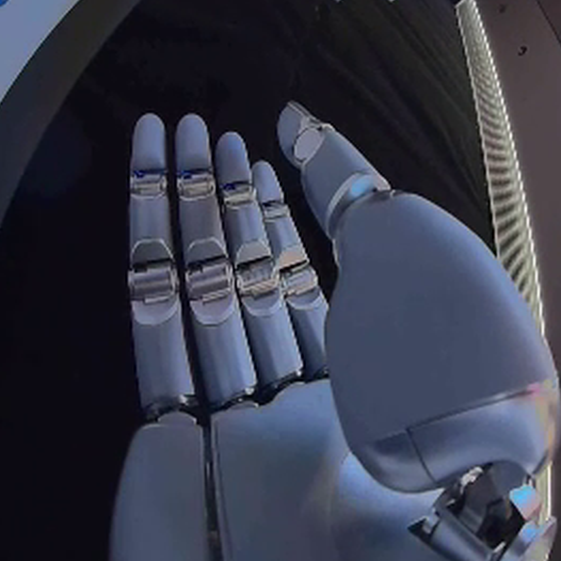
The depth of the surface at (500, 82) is 1.34 metres.
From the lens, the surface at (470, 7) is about 1.60 metres away.
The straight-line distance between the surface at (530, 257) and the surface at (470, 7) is 1.95 metres.
